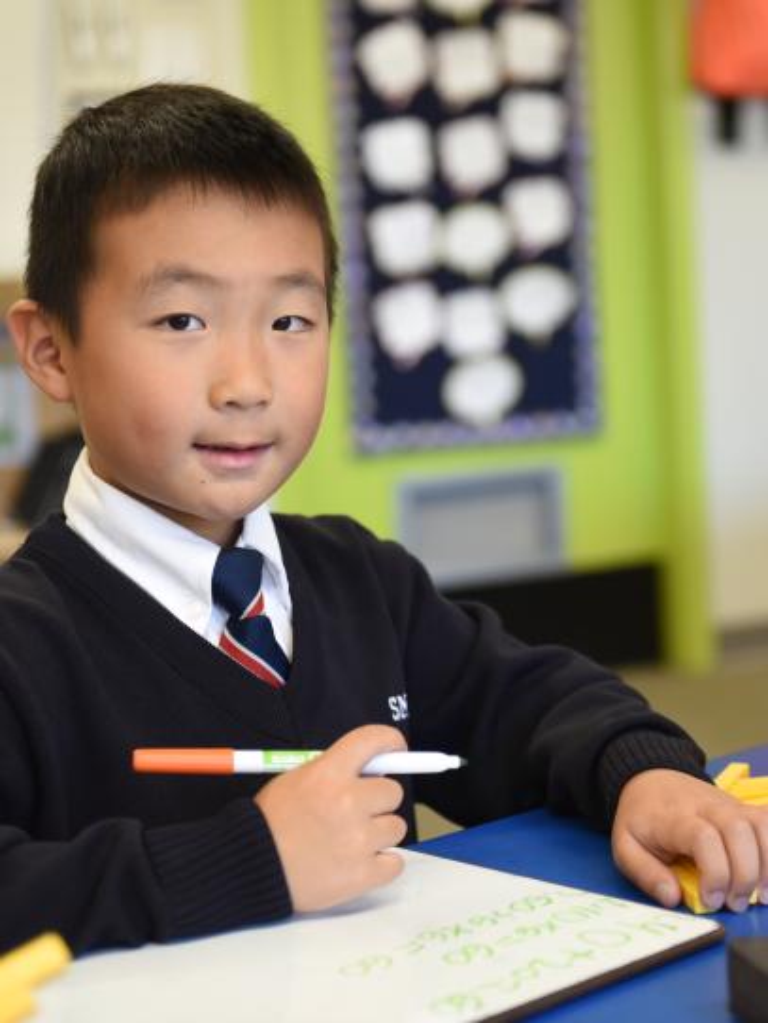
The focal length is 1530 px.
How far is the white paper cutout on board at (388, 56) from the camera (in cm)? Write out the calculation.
Opposite edges: (394, 21), (394, 102)
Real span ≈ 18.5 cm
Apparent span = 102 - 21 = 81 px
Distance from the camera = focal length * real span / apparent span = 1530 * 18.5 / 81 = 349.4 cm
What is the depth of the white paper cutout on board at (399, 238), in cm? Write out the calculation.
Opposite edges: (403, 203), (403, 275)
Real span ≈ 16.9 cm
Apparent span = 275 - 203 = 72 px
Distance from the camera = focal length * real span / apparent span = 1530 * 16.9 / 72 = 359.1 cm
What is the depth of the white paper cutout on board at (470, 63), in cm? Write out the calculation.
Opposite edges: (464, 30), (464, 105)
Real span ≈ 17.7 cm
Apparent span = 105 - 30 = 75 px
Distance from the camera = focal length * real span / apparent span = 1530 * 17.7 / 75 = 361.1 cm
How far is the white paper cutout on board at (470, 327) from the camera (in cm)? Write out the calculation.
Opposite edges: (473, 288), (473, 356)
Real span ≈ 16.2 cm
Apparent span = 356 - 288 = 68 px
Distance from the camera = focal length * real span / apparent span = 1530 * 16.2 / 68 = 364.5 cm
